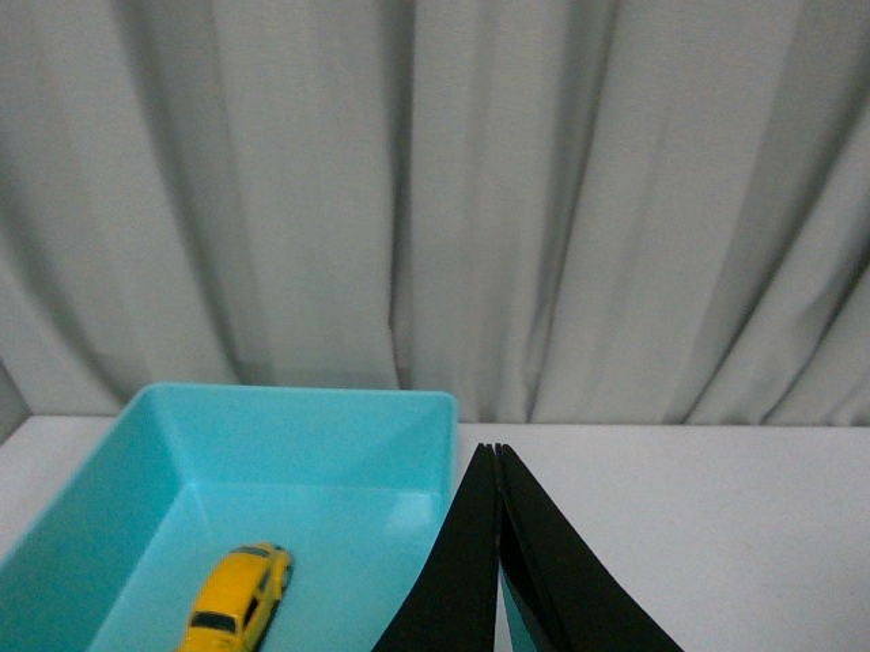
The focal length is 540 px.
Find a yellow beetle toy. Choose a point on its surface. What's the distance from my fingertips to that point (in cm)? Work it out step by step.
Where the fingertips would meet: at (482, 448), depth ≈ 10.2 cm
Yellow beetle toy: at (241, 599), depth ≈ 33.5 cm
Forward = object depth − fingertip depth = 33.5 − 10.2 = 23.3 cm
Right of the fingertips ≈ -12.9 cm
Down from the fingertips ≈ 14.4 cm
Distance = √(forward² + right² + down²) = √(23.3² + (-12.9)² + 14.4²) = 30.3 cm
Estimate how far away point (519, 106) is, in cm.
34.2
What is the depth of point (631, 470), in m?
0.49
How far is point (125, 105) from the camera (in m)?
0.34
